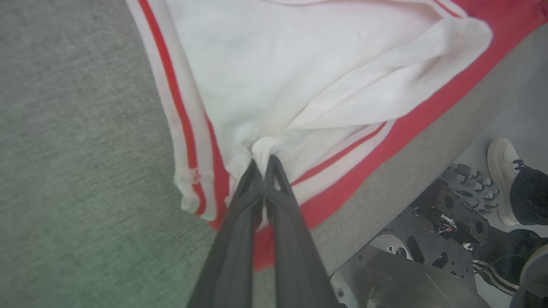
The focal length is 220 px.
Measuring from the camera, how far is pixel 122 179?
84 mm

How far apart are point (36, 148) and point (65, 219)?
2.7 centimetres

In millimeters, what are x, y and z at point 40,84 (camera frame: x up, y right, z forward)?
(25, -83, 73)

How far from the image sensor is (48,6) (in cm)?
7.2

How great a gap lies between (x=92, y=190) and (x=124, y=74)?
4.6 cm

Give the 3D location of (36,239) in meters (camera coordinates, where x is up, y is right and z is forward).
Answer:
(-0.030, -0.084, 0.074)

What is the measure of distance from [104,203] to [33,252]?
0.028 metres

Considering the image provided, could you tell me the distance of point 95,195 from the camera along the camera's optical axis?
80 mm

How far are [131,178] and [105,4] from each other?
0.067 metres

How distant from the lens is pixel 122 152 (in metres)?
0.083

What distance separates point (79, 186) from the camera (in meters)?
0.078

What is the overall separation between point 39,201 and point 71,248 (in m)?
0.021

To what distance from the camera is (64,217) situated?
0.077 metres

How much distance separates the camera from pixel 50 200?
0.245 ft

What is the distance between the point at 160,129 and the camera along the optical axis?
89 millimetres

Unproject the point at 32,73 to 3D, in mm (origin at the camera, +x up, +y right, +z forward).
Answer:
(28, -86, 72)

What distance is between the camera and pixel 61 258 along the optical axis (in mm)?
77

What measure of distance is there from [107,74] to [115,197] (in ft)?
0.154
